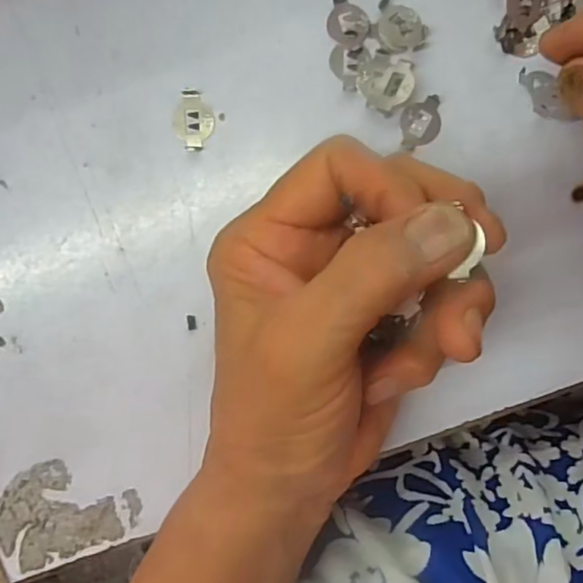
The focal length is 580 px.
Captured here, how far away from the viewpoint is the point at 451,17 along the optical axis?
215 millimetres

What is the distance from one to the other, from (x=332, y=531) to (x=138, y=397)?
106mm

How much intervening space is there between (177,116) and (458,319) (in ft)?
0.459

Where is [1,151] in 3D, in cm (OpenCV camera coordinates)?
(-11.3, -5.6, 24.4)

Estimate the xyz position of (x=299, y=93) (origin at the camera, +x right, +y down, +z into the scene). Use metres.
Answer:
(0.004, -0.079, 0.227)

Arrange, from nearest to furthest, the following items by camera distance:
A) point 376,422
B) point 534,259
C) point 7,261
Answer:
point 376,422 → point 534,259 → point 7,261

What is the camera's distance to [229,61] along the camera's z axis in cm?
22.8

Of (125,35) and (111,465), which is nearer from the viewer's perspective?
(125,35)

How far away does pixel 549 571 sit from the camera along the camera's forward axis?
0.707ft

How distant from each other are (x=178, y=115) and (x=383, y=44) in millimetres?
85

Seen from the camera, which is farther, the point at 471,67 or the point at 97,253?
the point at 97,253

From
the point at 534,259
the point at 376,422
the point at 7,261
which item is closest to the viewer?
the point at 376,422

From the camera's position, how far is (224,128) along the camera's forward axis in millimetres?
232

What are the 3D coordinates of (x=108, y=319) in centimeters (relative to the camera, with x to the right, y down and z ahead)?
(-7.2, 1.0, 25.0)

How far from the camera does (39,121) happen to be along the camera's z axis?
240mm

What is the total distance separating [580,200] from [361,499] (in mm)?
170

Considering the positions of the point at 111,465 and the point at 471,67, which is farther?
the point at 111,465

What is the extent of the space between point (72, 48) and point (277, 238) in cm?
12.3

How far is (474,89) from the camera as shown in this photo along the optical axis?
21.8 cm

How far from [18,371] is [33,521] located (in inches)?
2.43

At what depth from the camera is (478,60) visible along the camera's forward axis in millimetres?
216

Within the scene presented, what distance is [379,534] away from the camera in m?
0.250

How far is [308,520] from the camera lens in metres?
0.204
